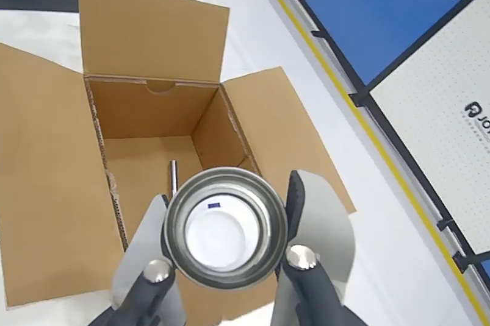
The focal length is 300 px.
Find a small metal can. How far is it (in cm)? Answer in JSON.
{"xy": [226, 221], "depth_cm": 9.8}
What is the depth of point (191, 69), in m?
0.49
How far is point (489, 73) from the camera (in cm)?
172.9
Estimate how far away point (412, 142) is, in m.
2.17
